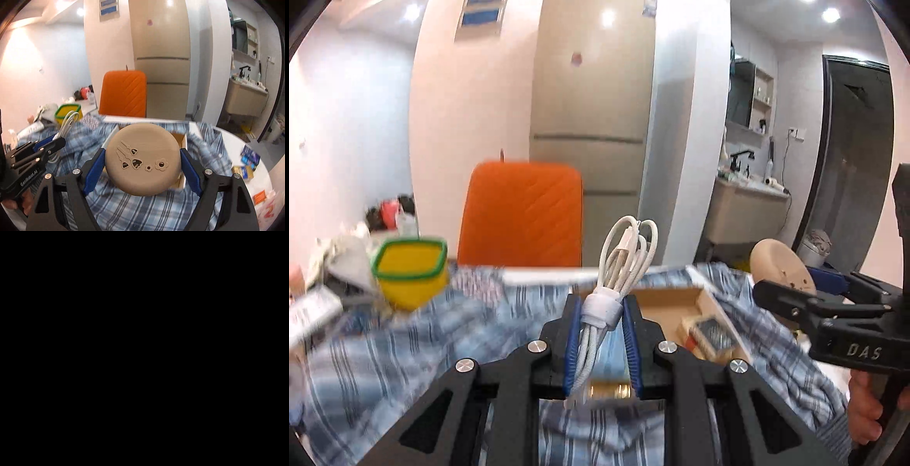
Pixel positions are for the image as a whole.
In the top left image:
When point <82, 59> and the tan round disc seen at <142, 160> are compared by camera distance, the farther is point <82, 59>.
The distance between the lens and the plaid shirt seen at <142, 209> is 0.19 metres.
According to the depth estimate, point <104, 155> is 0.10 metres from the camera.
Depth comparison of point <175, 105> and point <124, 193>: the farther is point <175, 105>.
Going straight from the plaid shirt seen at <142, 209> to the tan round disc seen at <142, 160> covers 0.20 metres.
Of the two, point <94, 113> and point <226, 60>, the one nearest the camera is point <226, 60>.
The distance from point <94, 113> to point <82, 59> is 1.92 metres.
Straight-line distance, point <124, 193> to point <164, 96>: 0.97 metres.
